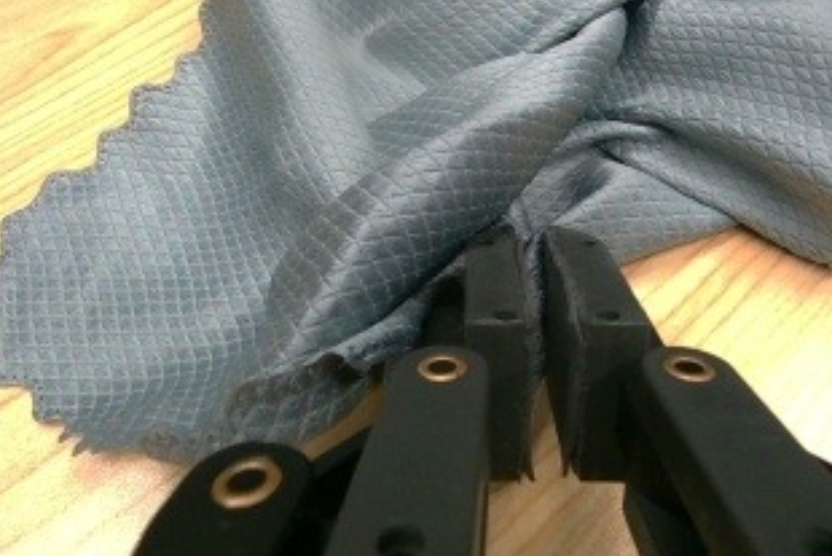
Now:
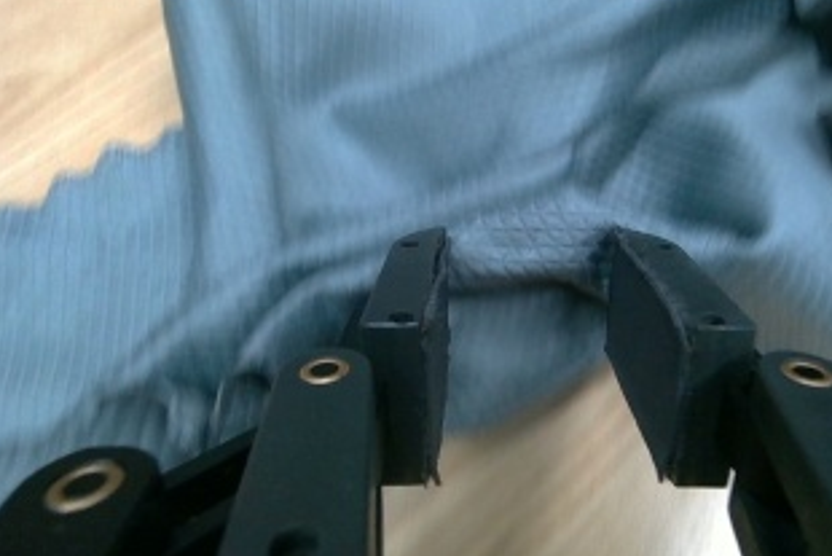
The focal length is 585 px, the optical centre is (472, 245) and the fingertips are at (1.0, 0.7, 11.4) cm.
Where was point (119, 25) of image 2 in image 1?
out of view
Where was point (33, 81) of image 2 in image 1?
[78, 33]
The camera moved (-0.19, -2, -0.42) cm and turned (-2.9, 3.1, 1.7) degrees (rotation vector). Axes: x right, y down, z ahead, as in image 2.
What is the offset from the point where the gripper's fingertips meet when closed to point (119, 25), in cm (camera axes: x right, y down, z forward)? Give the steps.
In image 1: out of view, so can't triangulate
Depth by eye: about 16.8 cm
Right of the camera: about -10.3 cm
Down from the camera: about -6.4 cm
From the fingertips = (right, down, depth) - fingertips = (-10.3, -6.4, 16.8) - (1.0, 0.7, 11.4) = (-11.3, -7.1, 5.4) cm
Is that point where the fingertips would close? no
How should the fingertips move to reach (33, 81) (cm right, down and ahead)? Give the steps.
In image 1: (78, 33)
Lens distortion: small
Without the rotation = (78, 33) rotated by (2.9, -3.1, -1.7) degrees = (15, 3)
Disparity in y = 3 - 81 = -78 px
Pixels from centre = 3 - 245 = -242 px
Depth = (focal length * move down - pixels from centre * move ahead) / disparity = (585 * (-2) - (-242) * (-0.42)) / (-78) = (-1170 - 101.64) / (-78) = -1271.64 / (-78) = 16.3 cm
Right of the camera: about -12.4 cm
Down from the camera: about -4.6 cm
From the fingertips = (right, down, depth) - fingertips = (-12.4, -4.6, 16.3) - (1.0, 0.7, 11.4) = (-13.4, -5.3, 4.9) cm
Is that point where the fingertips would close? no
